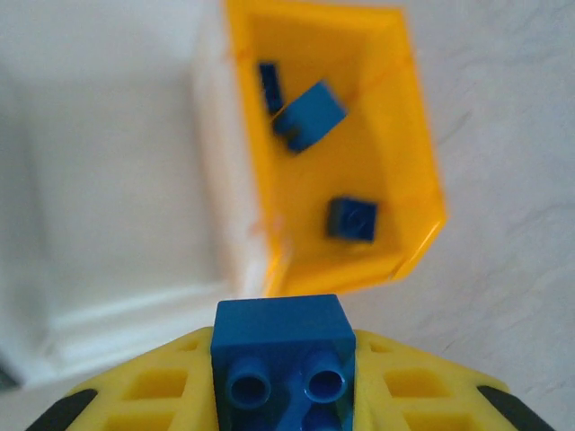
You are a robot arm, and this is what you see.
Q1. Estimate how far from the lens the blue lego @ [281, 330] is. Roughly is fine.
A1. Roughly 80 mm.

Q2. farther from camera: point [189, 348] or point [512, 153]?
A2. Point [512, 153].

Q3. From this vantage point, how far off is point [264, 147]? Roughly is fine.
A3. Roughly 179 mm.

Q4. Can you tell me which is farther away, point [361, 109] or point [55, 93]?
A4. Point [361, 109].

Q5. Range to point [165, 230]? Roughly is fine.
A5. Roughly 232 mm.

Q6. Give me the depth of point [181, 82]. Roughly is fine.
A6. Roughly 245 mm.

